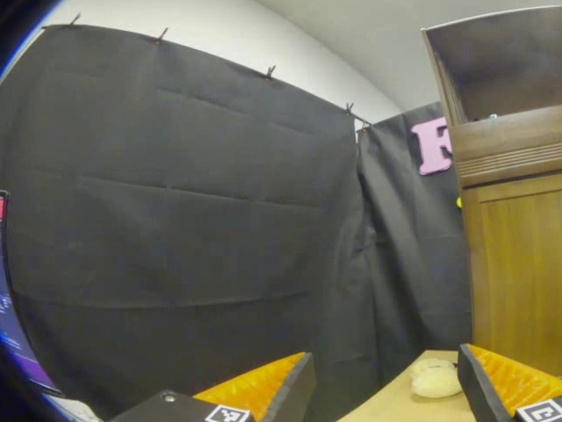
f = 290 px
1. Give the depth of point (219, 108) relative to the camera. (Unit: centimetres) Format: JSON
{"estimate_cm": 126.4}
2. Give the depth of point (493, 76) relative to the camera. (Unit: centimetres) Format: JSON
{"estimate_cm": 74.4}
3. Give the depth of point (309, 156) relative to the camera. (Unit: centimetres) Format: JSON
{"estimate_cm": 154.1}
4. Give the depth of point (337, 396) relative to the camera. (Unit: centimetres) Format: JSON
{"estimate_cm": 107.7}
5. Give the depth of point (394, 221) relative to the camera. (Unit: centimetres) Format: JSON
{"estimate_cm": 147.3}
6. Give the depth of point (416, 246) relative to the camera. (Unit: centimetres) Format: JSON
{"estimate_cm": 136.4}
